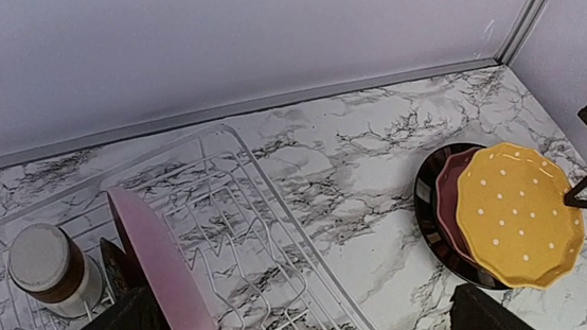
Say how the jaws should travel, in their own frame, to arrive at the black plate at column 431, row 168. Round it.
Right: 17 cm; down: 15 cm; forward: 33 cm.

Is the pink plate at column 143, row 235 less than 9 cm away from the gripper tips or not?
Nope.

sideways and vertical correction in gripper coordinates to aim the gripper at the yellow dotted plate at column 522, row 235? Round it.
Right: 27 cm; down: 18 cm.

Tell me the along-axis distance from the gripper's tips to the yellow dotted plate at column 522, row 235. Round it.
22 cm.

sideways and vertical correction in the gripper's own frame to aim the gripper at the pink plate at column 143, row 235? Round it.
Left: 9 cm; down: 5 cm.

